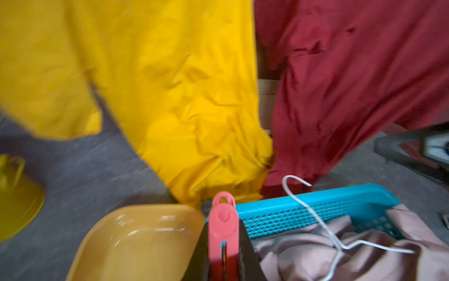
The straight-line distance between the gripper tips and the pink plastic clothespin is 3.4 centimeters.
